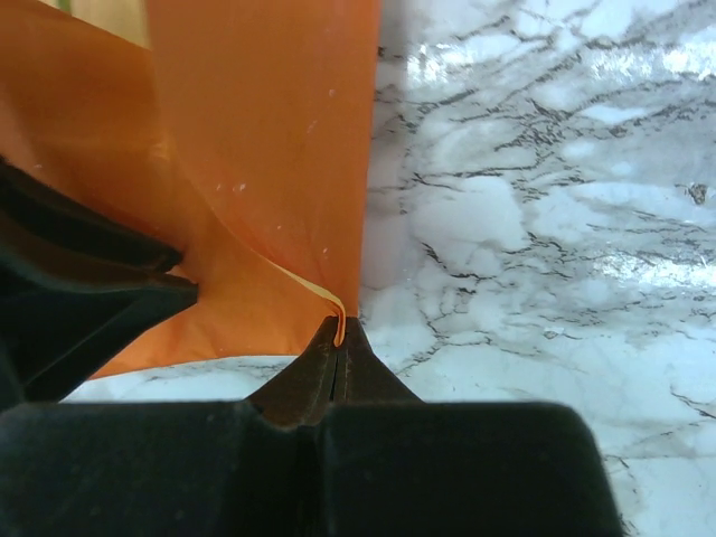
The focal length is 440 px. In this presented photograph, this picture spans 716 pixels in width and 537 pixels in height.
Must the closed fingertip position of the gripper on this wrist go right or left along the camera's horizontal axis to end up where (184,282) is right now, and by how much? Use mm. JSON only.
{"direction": "left", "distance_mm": 72}

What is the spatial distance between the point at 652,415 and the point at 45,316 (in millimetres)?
229

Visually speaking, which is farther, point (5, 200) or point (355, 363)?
point (5, 200)

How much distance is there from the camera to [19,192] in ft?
0.468

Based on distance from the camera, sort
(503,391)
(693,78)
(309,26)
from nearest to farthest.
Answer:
(693,78), (309,26), (503,391)

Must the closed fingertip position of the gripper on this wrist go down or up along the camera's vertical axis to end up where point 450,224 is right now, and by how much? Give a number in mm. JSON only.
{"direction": "up", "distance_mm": 38}

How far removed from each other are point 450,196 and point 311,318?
0.086 m

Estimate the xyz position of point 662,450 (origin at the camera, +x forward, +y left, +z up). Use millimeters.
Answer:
(179, -124, -74)

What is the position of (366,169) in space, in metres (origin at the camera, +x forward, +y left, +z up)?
(0.173, -0.002, 0.040)

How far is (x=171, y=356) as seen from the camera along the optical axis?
240 millimetres

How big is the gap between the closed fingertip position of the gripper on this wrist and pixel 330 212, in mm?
56

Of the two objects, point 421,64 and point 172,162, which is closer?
point 421,64

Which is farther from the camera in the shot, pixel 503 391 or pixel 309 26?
pixel 503 391

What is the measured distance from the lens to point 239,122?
0.181m

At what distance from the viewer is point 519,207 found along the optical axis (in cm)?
16.2

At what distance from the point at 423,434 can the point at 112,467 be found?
23mm

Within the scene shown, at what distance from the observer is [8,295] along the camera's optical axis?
0.127 m

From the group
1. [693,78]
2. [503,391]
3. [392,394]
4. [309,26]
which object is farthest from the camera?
[503,391]

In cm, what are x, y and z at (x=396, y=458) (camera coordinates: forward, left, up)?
(3.1, -0.3, -1.3)

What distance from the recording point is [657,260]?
154 mm

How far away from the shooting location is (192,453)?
0.104 feet

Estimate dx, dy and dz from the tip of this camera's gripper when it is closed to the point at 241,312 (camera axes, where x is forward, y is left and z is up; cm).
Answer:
(6.9, 5.4, -0.1)

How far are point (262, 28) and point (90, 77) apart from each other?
0.080m

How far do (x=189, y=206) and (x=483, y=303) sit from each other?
0.141 m

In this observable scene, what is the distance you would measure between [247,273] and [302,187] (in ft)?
0.177

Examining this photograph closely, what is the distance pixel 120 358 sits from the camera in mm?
251

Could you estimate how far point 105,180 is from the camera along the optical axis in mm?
200
